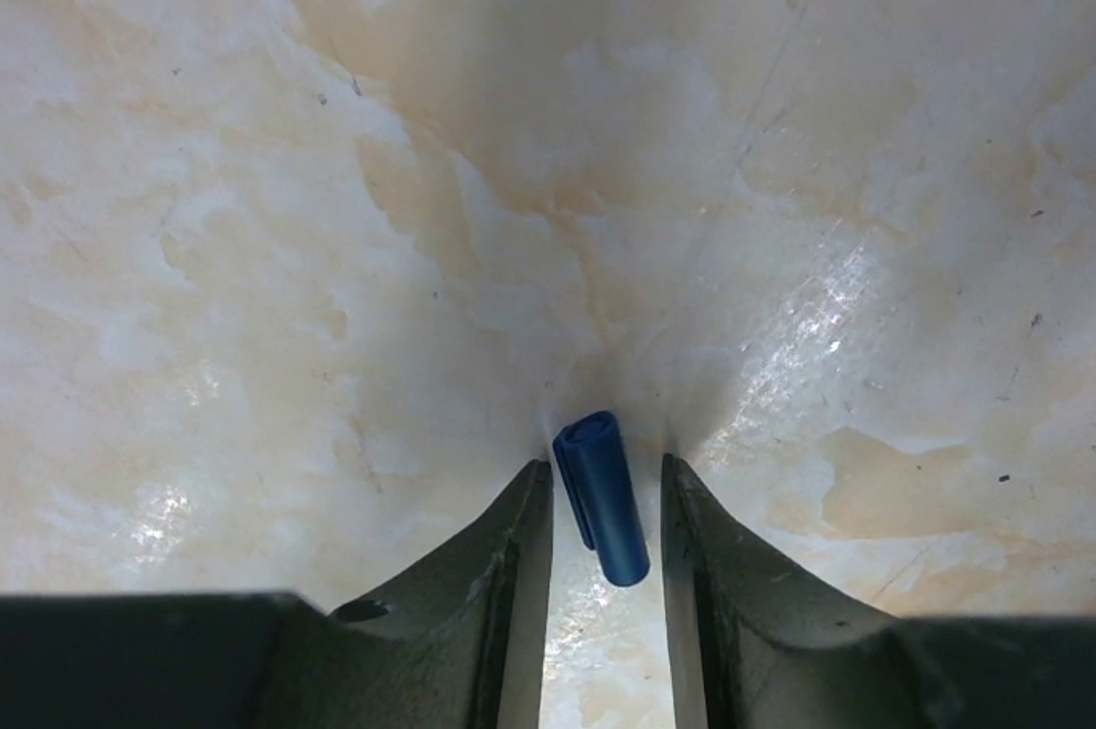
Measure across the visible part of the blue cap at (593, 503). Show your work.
True size ≈ 1.4 cm
Edges: (572, 509), (632, 494)
Size in pixels = √((632 − 572)² + (509 − 494)²) = 62 px
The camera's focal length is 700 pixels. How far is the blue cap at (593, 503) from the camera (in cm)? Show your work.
Depth = focal length × true size ÷ size in pixels = 700 × 1.4 ÷ 62 = 15.8 cm
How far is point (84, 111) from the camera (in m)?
0.118
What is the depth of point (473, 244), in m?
0.127
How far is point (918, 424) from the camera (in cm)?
14.2
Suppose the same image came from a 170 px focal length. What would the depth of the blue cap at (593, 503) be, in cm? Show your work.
Depth = focal length × true size ÷ size in pixels = 170 × 1.4 ÷ 62 = 3.8 cm
